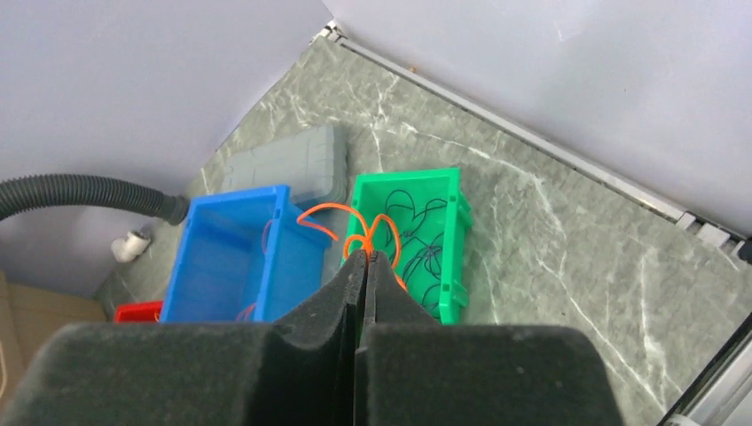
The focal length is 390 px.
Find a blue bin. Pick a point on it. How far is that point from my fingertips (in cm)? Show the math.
Where the fingertips would meet: pixel (368, 259), depth: about 14.9 cm
Blue bin: pixel (233, 271), depth: about 53.6 cm
Ahead = object depth - fingertip depth = 53.6 - 14.9 = 38.7 cm
Right of the fingertips: about -20.3 cm
Down from the fingertips: about 6.5 cm
Straight-line distance = sqrt(ahead^2 + right^2 + down^2) = sqrt(38.7^2 + (-20.3)^2 + 6.5^2) = 44.2 cm
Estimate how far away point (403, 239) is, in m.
0.475
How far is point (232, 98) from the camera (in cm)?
67.3
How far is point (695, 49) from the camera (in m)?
0.252
